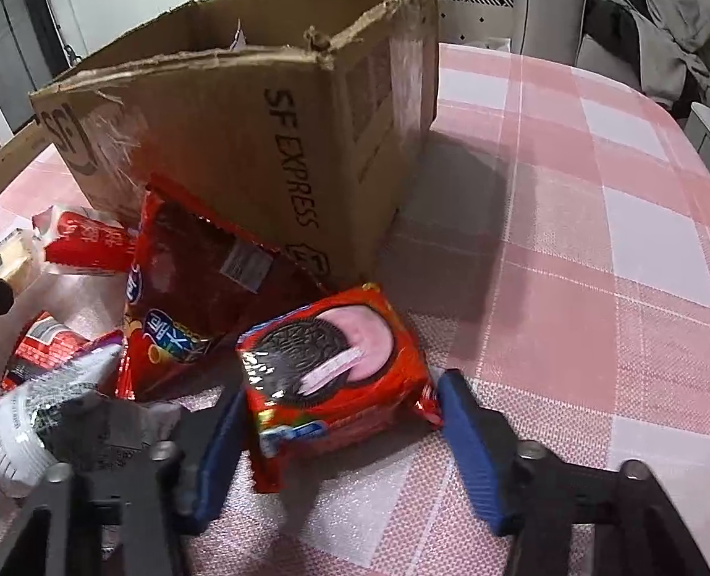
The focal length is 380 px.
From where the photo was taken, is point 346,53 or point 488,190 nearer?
point 346,53

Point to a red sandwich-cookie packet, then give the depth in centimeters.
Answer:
(329, 370), 11.7 centimeters

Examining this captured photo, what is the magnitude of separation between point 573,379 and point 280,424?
0.413 feet

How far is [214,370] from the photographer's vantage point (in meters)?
0.160

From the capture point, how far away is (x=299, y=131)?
11.0cm

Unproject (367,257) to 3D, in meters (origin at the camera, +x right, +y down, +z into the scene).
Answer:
(0.006, -0.014, 0.167)

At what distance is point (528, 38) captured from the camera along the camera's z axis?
1017 mm

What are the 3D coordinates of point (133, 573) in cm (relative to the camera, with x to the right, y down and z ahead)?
(-3.6, 4.7, 4.1)

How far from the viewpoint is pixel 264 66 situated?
93 mm

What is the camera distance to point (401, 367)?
11.9cm

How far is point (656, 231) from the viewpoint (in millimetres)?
195

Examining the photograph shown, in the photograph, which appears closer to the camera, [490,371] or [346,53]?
[346,53]

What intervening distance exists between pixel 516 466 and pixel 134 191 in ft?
0.697

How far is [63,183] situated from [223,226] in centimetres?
30.7

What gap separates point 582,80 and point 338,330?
441 millimetres

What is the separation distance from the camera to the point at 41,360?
14.0 centimetres

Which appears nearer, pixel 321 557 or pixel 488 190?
pixel 321 557

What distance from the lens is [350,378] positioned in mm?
116
